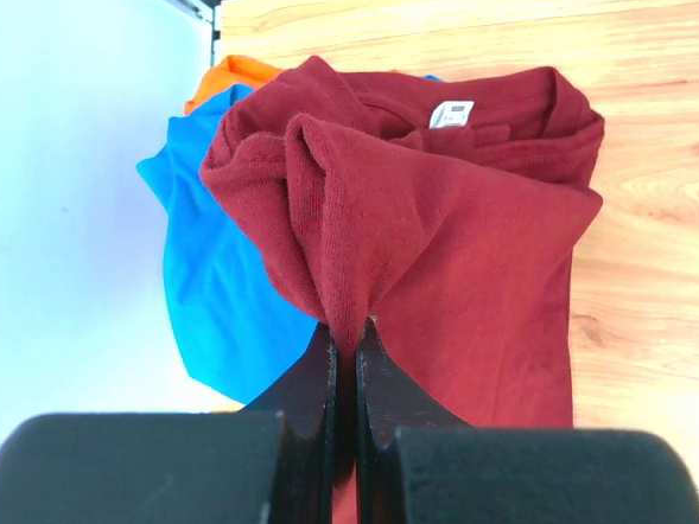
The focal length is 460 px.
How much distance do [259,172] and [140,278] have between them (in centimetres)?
30.2

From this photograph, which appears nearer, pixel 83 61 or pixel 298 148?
pixel 298 148

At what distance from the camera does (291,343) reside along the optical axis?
11.68 inches

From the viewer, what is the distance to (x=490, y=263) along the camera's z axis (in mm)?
202

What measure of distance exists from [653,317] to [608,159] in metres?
0.098

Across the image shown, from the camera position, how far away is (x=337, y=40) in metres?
0.345

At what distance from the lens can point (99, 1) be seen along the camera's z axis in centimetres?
33.7

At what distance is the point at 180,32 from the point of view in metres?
0.412

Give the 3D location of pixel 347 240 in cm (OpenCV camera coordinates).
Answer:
(-0.1, -0.6, 12.2)

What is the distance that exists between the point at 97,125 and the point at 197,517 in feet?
1.246

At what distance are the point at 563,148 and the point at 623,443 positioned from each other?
25.6cm

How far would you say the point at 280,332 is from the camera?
29.9 centimetres

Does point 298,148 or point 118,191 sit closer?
point 298,148

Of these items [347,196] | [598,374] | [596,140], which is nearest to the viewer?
[347,196]

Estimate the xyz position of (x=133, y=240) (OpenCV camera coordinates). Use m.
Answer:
(-0.177, -0.018, 0.380)

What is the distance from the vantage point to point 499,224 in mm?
200

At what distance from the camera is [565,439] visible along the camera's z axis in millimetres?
32

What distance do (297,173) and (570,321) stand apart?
0.229 metres

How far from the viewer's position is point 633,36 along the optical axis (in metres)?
0.270

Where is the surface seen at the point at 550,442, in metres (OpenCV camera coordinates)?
(0.014, 0.013, 0.032)

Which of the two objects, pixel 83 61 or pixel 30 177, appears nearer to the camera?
pixel 30 177

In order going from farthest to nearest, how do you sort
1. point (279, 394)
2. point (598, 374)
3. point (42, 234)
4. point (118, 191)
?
1. point (118, 191)
2. point (42, 234)
3. point (598, 374)
4. point (279, 394)

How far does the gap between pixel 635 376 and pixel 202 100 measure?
0.350 m
